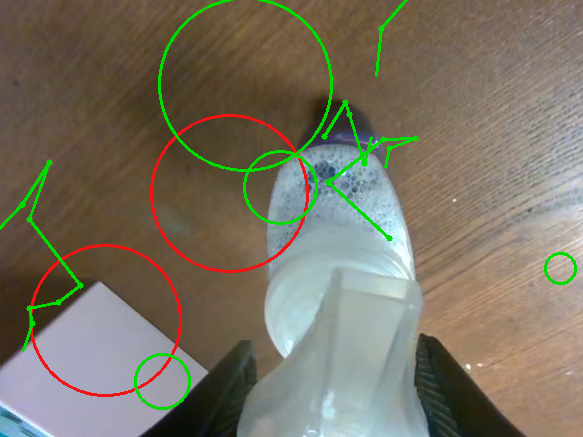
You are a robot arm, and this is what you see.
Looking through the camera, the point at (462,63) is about 18 cm away.
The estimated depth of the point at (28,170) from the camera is 25 cm.
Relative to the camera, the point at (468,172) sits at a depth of 20 cm.
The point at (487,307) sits 24 cm from the camera.
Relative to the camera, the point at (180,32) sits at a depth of 20 cm.
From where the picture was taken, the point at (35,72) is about 22 cm away.
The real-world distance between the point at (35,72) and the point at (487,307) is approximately 29 cm.
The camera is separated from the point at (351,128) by 19 cm.
